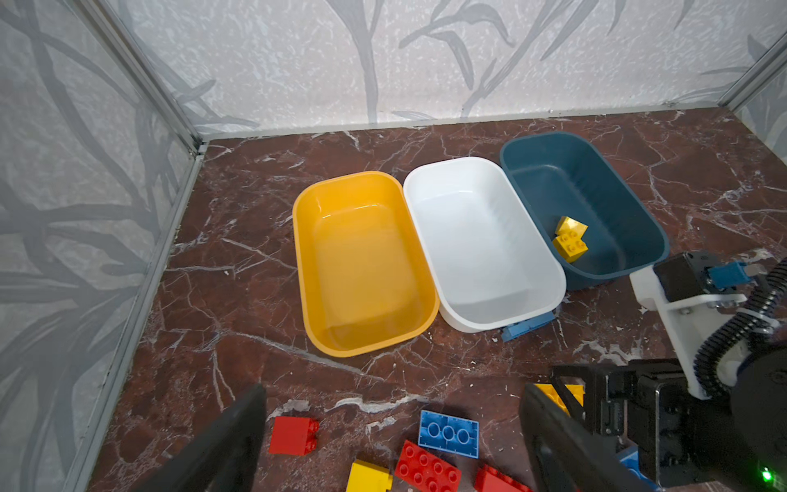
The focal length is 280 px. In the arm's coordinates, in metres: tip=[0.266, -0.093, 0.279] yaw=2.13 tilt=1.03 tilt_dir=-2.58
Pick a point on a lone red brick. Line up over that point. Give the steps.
Lone red brick: pixel (294, 435)
Spot straight below the gripper: (389, 423)
Gap right in the image: about -0.102 m
Gap up in the image: about -0.010 m
Image right, in the arm's axes = (cos(yaw), sin(yaw)) = (cos(2.13), sin(2.13)) = (-0.531, 0.848)
Image up, in the arm's axes = (-sin(yaw), cos(yaw)) = (-0.848, -0.531)
Move = gap right * image right + gap up * image up = -0.102 * (-0.531, 0.848) + (-0.010) * (-0.848, -0.531) = (0.063, -0.081) m
Goal = tip + move = (0.266, -0.093) + (0.063, -0.081) = (0.329, -0.174) m
Distance to move = sqrt(0.063^2 + (-0.081)^2) = 0.103 m
Lined up before moving (within 0.02 m)? 0.103 >= 0.02, so no
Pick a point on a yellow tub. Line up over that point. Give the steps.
Yellow tub: pixel (362, 263)
Spot straight below the gripper: (389, 423)
Gap right in the image: about -0.040 m
Gap up in the image: about 0.195 m
Image right, in the arm's axes = (cos(yaw), sin(yaw)) = (cos(2.13), sin(2.13)) = (-0.531, 0.848)
Image up, in the arm's axes = (-sin(yaw), cos(yaw)) = (-0.848, -0.531)
Move = gap right * image right + gap up * image up = -0.040 * (-0.531, 0.848) + 0.195 * (-0.848, -0.531) = (-0.144, -0.137) m
Goal = tip + move = (0.266, -0.093) + (-0.144, -0.137) = (0.122, -0.230) m
Distance to move = sqrt((-0.144)^2 + (-0.137)^2) = 0.199 m
Lined up before moving (within 0.02 m)? 0.199 >= 0.02, so no
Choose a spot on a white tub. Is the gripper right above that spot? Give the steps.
White tub: pixel (477, 243)
Spot straight below the gripper: (389, 423)
Gap right in the image: about 0.140 m
Gap up in the image: about 0.226 m
Image right, in the arm's axes = (cos(yaw), sin(yaw)) = (cos(2.13), sin(2.13)) = (-0.531, 0.848)
Image up, in the arm's axes = (-sin(yaw), cos(yaw)) = (-0.848, -0.531)
Move = gap right * image right + gap up * image up = 0.140 * (-0.531, 0.848) + 0.226 * (-0.848, -0.531) = (-0.266, -0.001) m
Goal = tip + move = (0.266, -0.093) + (-0.266, -0.001) = (0.000, -0.094) m
Distance to move = sqrt((-0.266)^2 + (-0.001)^2) = 0.266 m
Lined up (within 0.02 m)? 0.266 >= 0.02, so no
